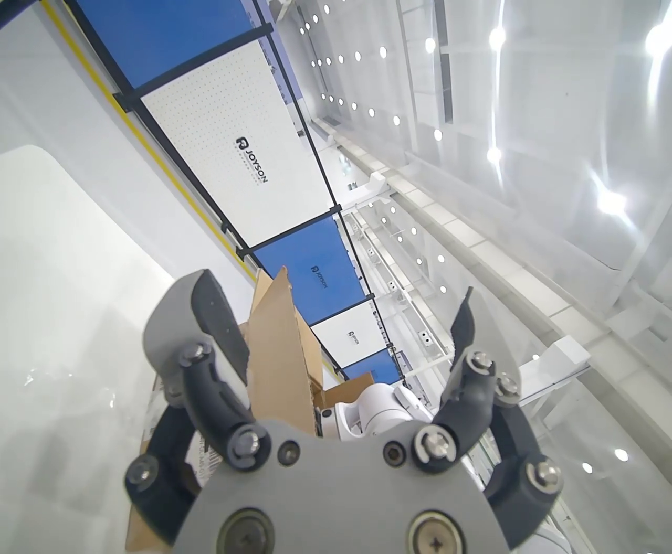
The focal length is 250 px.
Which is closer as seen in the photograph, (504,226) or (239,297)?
(239,297)

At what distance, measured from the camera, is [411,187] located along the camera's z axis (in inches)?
295.15

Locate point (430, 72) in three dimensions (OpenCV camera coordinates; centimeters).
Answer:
(188.2, -438.5, 515.1)

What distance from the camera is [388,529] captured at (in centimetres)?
4.7

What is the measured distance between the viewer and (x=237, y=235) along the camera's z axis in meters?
2.503

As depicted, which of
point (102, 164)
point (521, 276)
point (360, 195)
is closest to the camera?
point (102, 164)

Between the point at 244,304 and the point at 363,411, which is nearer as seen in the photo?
the point at 363,411

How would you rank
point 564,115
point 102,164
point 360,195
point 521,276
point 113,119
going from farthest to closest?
point 360,195 > point 521,276 > point 564,115 > point 113,119 > point 102,164

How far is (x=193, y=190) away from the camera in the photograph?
7.076ft

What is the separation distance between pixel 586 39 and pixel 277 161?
14.570ft

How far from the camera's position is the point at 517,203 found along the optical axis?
5.016m

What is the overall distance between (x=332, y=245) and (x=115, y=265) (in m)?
2.542

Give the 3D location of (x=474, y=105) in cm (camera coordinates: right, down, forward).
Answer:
(261.4, -341.0, 477.8)

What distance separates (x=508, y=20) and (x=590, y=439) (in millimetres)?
7655

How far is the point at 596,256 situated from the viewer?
13.308ft

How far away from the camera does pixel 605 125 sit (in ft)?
10.286

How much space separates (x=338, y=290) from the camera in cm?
333.0

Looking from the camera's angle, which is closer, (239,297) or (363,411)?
(363,411)

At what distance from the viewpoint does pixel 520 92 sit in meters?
3.969

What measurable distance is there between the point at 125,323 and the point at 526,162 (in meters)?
5.951

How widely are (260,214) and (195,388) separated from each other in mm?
2572

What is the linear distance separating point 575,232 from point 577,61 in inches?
104.88

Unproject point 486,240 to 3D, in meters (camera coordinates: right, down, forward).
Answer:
(3.499, -0.888, 6.012)
